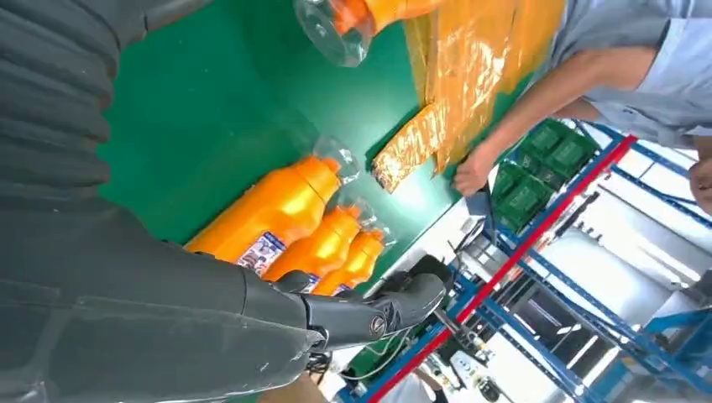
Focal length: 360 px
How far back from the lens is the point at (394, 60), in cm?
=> 40.4 centimetres
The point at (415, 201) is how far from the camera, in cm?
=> 73.4 centimetres
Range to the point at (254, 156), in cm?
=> 35.8 centimetres
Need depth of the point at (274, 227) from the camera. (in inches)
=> 14.1 inches
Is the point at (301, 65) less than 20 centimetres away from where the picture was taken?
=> no
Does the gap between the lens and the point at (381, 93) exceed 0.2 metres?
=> yes
